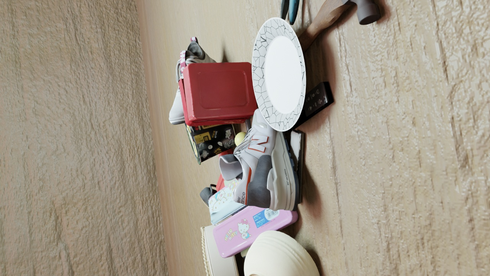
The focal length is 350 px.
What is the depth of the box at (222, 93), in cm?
79.2
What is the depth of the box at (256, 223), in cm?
74.0
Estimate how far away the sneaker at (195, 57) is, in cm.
88.1
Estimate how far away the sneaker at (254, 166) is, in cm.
65.4
